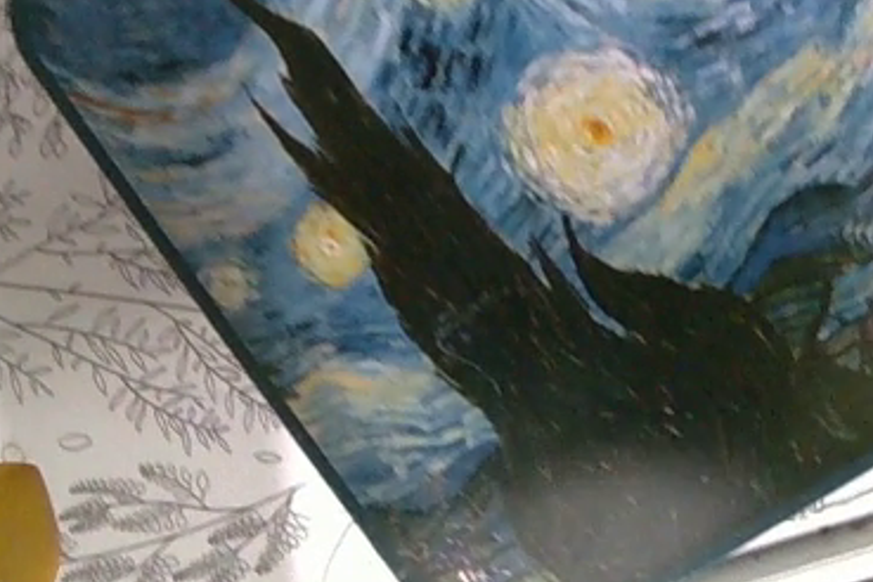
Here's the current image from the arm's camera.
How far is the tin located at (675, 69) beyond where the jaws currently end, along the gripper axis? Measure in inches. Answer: Around 1.8 inches.
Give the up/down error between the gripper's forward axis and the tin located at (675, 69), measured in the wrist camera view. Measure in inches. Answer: Up: 1.2 inches.
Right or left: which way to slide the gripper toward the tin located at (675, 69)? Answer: Right.
